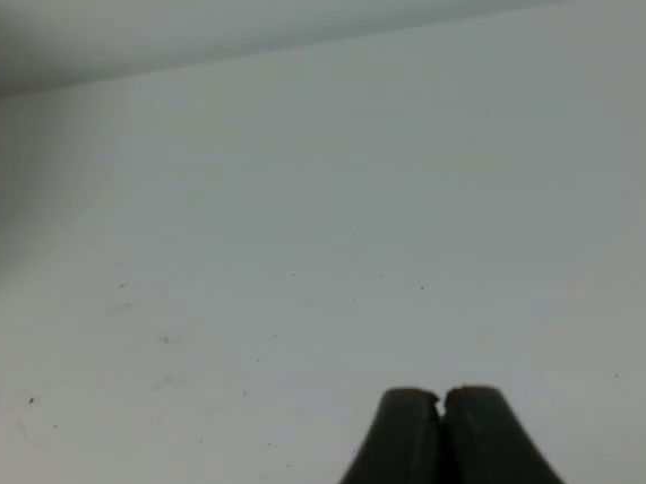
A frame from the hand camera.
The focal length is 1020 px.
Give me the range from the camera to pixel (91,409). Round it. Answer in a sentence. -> Its depth is about 15 inches.
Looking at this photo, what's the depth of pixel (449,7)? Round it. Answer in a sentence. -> I'd say 23 inches.
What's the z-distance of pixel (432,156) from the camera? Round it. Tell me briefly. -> 19 inches from the camera.
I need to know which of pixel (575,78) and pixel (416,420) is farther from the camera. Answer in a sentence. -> Pixel (575,78) is further.
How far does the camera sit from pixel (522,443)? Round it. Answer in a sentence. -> Its depth is about 4 inches.
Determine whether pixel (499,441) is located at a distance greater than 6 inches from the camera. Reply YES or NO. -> NO
